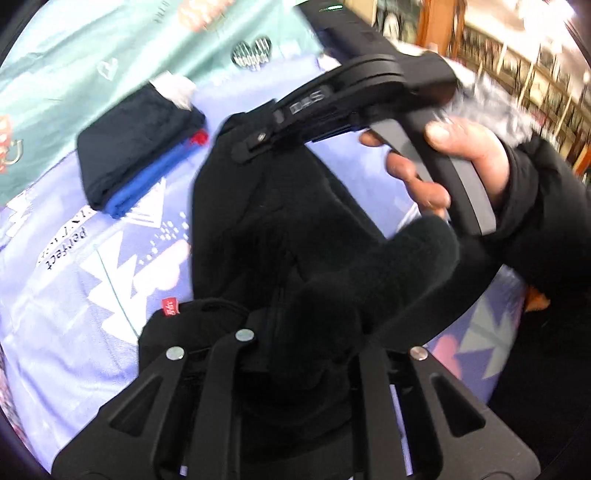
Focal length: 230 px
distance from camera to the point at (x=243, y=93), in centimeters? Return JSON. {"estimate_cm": 45.5}
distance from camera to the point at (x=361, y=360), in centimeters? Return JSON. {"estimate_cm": 6.8}
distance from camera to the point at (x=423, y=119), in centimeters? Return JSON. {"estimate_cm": 11.1}
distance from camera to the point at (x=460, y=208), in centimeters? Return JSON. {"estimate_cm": 11.5}
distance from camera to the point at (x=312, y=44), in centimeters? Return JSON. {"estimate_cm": 60.8}
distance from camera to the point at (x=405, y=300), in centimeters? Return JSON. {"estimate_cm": 7.0}
